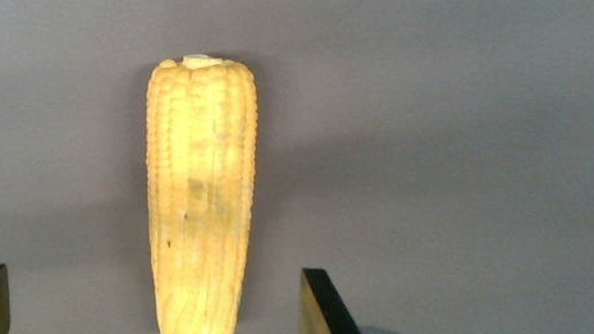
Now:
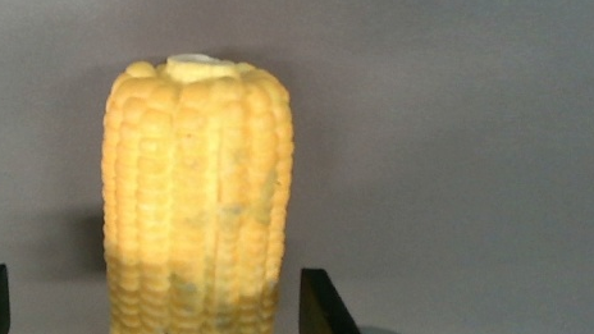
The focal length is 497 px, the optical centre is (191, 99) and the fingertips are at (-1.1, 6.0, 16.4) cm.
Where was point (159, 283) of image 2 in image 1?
[182, 183]
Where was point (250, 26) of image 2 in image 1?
[232, 38]
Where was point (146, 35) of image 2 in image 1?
[169, 44]
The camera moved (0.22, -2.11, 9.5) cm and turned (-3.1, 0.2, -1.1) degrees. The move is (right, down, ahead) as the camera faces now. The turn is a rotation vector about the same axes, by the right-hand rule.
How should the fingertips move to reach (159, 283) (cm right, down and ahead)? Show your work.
In image 1: (182, 183)
Lens distortion: small
With the camera's turn undone = (182, 183) rotated by (3.1, -0.2, 1.1) degrees = (179, 155)
Shift in y = 155 - 283 = -128 px
Pixels from centre = 155 - 99 = 56 px
Depth = (focal length * move down - pixels from centre * move ahead) / shift = (497 * (-2.11) - 56 * 9.5) / (-128) = (-1048.67 - 532) / (-128) = -1580.67 / (-128) = 12.3 cm
Right of the camera = (x - centre x) * depth / focal length = (159 - 191) * 12.3 / 497 = -0.8 cm
Down from the camera = (y - centre y) * depth / focal length = (283 - 99) * 12.3 / 497 = 4.6 cm
From the fingertips = (right, down, depth) - fingertips = (-0.8, 4.6, 12.3) - (-1.1, 6.0, 16.4) = (0.3, -1.4, -4.1) cm
Between the fingers? no
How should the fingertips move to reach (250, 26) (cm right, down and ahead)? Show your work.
In image 1: (232, 38)
Lens distortion: small
With the camera's turn undone = (232, 38) rotated by (3.1, -0.2, 1.1) degrees = (232, 11)
Shift in x = 232 - 250 = -18 px
Pixels from centre = 232 - 191 = 41 px
Depth = (focal length * move right - pixels from centre * move ahead) / shift = (497 * 0.22 - 41 * 9.5) / (-18) = (109.34 - 389.5) / (-18) = -280.16 / (-18) = 15.6 cm
Right of the camera = (x - centre x) * depth / focal length = (250 - 191) * 15.6 / 497 = 1.9 cm
Down from the camera = (y - centre y) * depth / focal length = (26 - 99) * 15.6 / 497 = -2.3 cm
From the fingertips = (right, down, depth) - fingertips = (1.9, -2.3, 15.6) - (-1.1, 6.0, 16.4) = (3.0, -8.3, -0.8) cm
Between the fingers? no
